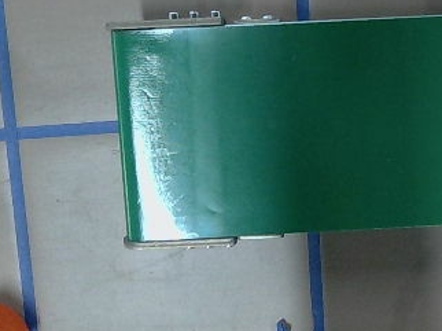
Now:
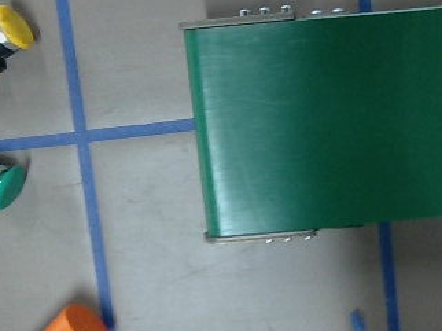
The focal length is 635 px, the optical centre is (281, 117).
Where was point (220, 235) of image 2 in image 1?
[140, 240]
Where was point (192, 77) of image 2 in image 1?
[117, 79]
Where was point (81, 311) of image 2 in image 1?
[1, 310]
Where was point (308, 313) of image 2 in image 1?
[234, 322]
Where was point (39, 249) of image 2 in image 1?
out of view
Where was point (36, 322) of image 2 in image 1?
out of view
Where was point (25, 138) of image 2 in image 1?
out of view
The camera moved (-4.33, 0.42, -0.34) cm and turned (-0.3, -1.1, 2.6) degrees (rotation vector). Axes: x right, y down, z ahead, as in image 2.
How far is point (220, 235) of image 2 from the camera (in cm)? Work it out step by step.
Match in image 1: (140, 240)
Lens distortion: small
Without the rotation = (140, 240) rotated by (0.3, 1.1, -2.6) degrees = (158, 242)
Disparity in x = 158 - 220 = -62 px
Pixels from centre = 158 - 281 = -123 px
Depth = (focal length · move right - pixels from centre · move ahead) / disparity = (635 · (-4.33) - (-123) · (-0.34)) / (-62) = (-2749.55 - 41.82) / (-62) = -2791.37 / (-62) = 45.0 cm
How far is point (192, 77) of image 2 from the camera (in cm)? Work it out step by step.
Match in image 1: (117, 79)
Lens distortion: small
Without the rotation = (117, 79) rotated by (0.3, 1.1, -2.6) degrees = (128, 83)
Disparity in x = 128 - 192 = -64 px
Pixels from centre = 128 - 281 = -153 px
Depth = (focal length · move right - pixels from centre · move ahead) / disparity = (635 · (-4.33) - (-153) · (-0.34)) / (-64) = (-2749.55 - 52.02) / (-64) = -2801.57 / (-64) = 43.8 cm
